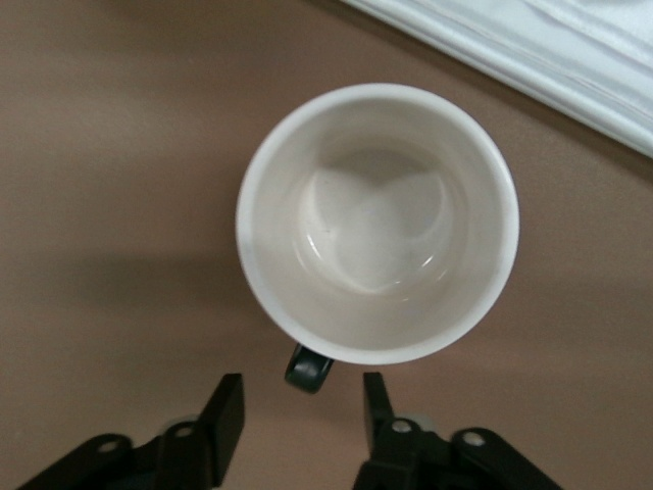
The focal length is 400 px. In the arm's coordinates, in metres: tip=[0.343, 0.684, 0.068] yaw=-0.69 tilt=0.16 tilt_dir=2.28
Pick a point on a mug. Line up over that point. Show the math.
Mug: at (378, 218)
Going straight down, the gripper lands at: (304, 388)
Offset right in the image ≈ 0.030 m
Offset up in the image ≈ 0.070 m
Image right, in the arm's axes = (cos(yaw), sin(yaw)) = (cos(-0.69), sin(-0.69)) = (0.771, -0.637)
Image up, in the arm's axes = (-sin(yaw), cos(yaw)) = (0.637, 0.771)
Move = offset right * image right + offset up * image up = 0.030 * (0.771, -0.637) + 0.070 * (0.637, 0.771) = (0.068, 0.035) m
Goal = tip + move = (0.343, 0.684) + (0.068, 0.035) = (0.411, 0.719) m
Length of the move = sqrt(0.068^2 + 0.035^2) = 0.076 m
Already lined up (within 0.02 m)? 0.076 >= 0.02, so no
